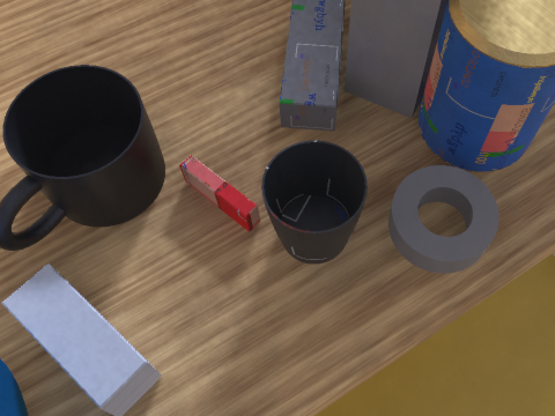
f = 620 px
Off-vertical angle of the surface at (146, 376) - 0°
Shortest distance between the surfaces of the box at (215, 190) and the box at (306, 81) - 2.3 inches
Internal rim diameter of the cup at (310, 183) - 2.0 inches
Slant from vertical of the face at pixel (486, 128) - 0°
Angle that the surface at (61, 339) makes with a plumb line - 90°
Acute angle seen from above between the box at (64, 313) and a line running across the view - 44°
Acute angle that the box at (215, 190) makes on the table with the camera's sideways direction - 41°
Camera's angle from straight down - 27°
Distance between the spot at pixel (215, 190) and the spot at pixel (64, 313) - 4.1 inches
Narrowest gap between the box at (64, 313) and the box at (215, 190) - 3.5 inches
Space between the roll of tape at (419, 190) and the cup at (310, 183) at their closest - 0.8 inches
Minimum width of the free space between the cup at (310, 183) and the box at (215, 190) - 0.4 inches
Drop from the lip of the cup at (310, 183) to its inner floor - 2.0 inches
